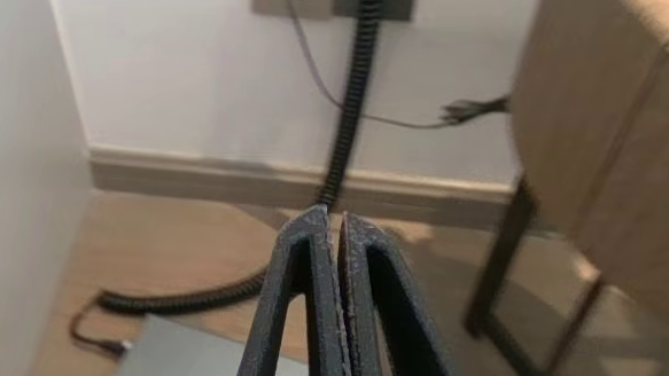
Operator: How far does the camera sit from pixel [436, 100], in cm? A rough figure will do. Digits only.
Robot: 92
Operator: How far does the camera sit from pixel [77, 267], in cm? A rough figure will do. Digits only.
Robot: 97
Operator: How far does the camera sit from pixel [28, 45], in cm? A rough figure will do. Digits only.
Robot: 79
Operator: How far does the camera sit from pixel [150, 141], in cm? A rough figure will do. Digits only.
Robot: 101
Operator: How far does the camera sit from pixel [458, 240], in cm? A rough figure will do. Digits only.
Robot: 106
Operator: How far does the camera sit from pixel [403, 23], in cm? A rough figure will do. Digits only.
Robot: 84
